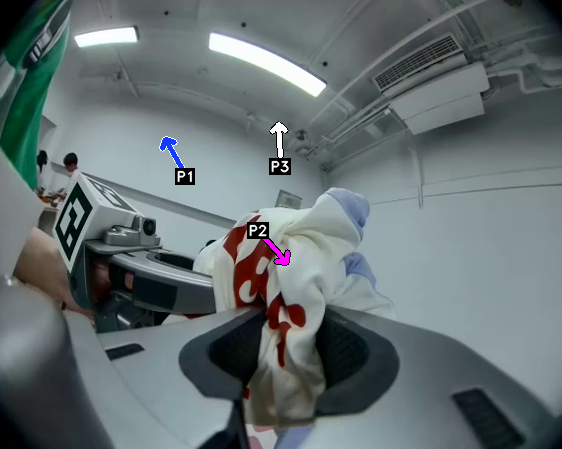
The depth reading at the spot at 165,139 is 190cm.
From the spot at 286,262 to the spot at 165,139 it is 294cm.
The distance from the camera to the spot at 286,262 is 9cm.
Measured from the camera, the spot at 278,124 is 208cm away.
